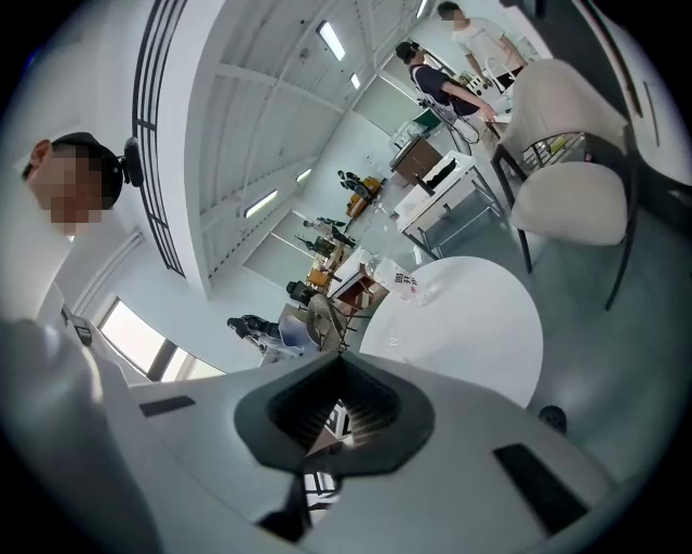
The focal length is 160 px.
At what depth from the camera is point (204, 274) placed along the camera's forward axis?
247.9 centimetres

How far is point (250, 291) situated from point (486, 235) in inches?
175.42

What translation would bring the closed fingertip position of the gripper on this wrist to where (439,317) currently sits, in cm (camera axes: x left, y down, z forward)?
(-23.9, 5.8, 24.4)

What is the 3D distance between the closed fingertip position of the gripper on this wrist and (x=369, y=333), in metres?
0.491

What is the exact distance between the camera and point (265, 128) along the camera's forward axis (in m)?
2.047

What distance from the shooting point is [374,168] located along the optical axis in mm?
5071

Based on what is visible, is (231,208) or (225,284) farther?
(225,284)

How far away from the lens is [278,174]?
141.41 inches

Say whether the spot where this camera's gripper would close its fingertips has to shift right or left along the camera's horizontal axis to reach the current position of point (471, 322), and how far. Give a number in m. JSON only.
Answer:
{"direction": "right", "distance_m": 0.268}

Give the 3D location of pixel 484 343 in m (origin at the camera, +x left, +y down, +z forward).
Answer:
(-0.260, 0.132, 0.229)

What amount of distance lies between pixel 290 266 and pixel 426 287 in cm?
463.9

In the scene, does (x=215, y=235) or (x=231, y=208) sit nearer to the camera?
(x=231, y=208)

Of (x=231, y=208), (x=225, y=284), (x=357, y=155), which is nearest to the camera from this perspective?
(x=231, y=208)

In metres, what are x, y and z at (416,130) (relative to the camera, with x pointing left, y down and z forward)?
(-2.296, -4.374, 3.878)

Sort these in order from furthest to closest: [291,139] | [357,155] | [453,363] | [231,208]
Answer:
[357,155], [291,139], [231,208], [453,363]

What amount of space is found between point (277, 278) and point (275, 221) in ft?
6.221

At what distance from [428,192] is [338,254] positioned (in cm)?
399.7

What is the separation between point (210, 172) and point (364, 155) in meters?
4.805

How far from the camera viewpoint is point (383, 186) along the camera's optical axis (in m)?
5.370

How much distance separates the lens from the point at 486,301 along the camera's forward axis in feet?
0.875

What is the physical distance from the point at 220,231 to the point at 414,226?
345.2cm

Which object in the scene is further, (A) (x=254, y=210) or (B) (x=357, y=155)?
(B) (x=357, y=155)

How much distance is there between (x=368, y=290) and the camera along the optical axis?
1.941 m

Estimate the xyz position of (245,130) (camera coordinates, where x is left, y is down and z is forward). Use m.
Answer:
(1.373, -2.000, 1.679)

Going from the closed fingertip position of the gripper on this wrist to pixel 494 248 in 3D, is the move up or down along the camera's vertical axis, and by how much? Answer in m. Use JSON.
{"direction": "up", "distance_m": 0.212}

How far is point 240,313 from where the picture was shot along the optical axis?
11.133 feet

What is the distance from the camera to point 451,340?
0.966ft
